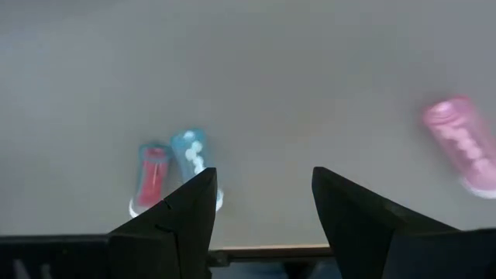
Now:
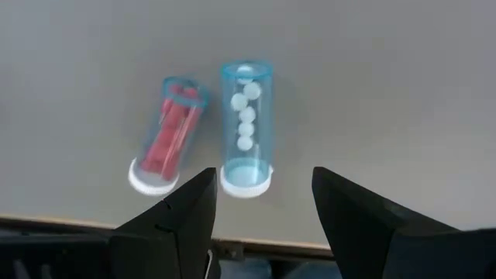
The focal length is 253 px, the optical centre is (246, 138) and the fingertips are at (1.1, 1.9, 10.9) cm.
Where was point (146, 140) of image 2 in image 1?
[135, 187]
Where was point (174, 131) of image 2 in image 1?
[153, 178]
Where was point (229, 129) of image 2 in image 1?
[187, 172]
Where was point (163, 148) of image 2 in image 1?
[149, 189]
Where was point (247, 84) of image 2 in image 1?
[193, 142]
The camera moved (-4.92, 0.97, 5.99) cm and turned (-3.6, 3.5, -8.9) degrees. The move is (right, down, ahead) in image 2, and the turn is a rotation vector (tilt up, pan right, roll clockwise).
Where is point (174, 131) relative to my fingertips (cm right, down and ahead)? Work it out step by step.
Same point in image 1: (153, 178)
Lens distortion: small
Corrected for the turn = (153, 178) rotated by (3.6, -3.5, 8.9) degrees = (132, 146)
Disparity in x = 132 - 174 = -42 px
Pixels from centre = 132 - 246 = -114 px
Depth = (focal length × move right - pixels from centre × move ahead) / disparity = (253 × (-4.92) - (-114) × 5.99) / (-42) = (-1244.76 - (-682.86)) / (-42) = -561.9 / (-42) = 13.4 cm
Right of the camera = (x - centre x) × depth / focal length = (174 - 246) × 13.4 / 253 = -3.8 cm
Down from the camera = (y - centre y) × depth / focal length = (131 - 138) × 13.4 / 253 = -0.4 cm
Offset = (right, down, depth) - fingertips = (-3.8, -0.4, 13.4) - (1.1, 1.9, 10.9) = (-4.9, -2.3, 2.5) cm
Is that point where the fingertips would close? no
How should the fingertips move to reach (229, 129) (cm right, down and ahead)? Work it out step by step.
Same point in image 1: (187, 172)
Lens distortion: small
Corrected for the turn = (187, 172) rotated by (3.6, -3.5, 8.9) degrees = (167, 146)
Disparity in x = 167 - 229 = -62 px
Pixels from centre = 167 - 246 = -79 px
Depth = (focal length × move right - pixels from centre × move ahead) / disparity = (253 × (-4.92) - (-79) × 5.99) / (-62) = (-1244.76 - (-473.21)) / (-62) = -771.55 / (-62) = 12.4 cm
Right of the camera = (x - centre x) × depth / focal length = (229 - 246) × 12.4 / 253 = -0.8 cm
Down from the camera = (y - centre y) × depth / focal length = (129 - 138) × 12.4 / 253 = -0.4 cm
Offset = (right, down, depth) - fingertips = (-0.8, -0.4, 12.4) - (1.1, 1.9, 10.9) = (-1.9, -2.3, 1.5) cm
Is that point where the fingertips would close? no
